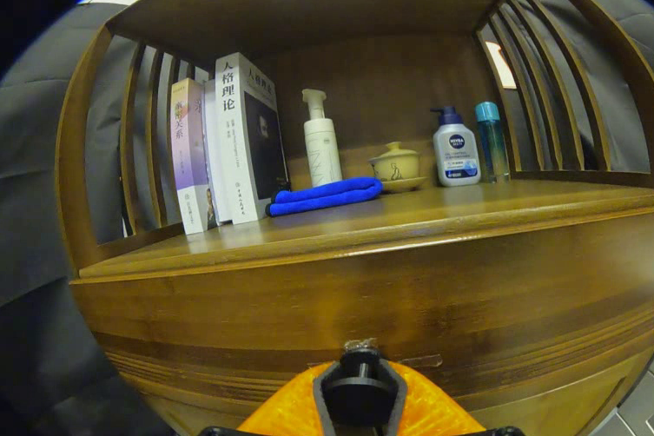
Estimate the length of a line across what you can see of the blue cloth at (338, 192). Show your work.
Actual size ≈ 13.5 cm
Edges: (269, 205), (382, 185)
Apparent size = √((382 - 269)² + (205 - 185)²) = 115 px
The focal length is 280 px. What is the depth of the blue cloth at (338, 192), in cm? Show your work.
Distance from the camera = focal length × actual size / apparent size = 280 × 13.5 / 115 = 32.9 cm
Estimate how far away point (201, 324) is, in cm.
14.9
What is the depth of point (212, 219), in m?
0.317
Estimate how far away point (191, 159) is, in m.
0.277
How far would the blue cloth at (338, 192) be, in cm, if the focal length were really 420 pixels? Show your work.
Distance from the camera = focal length × actual size / apparent size = 420 × 13.5 / 115 = 49.3 cm
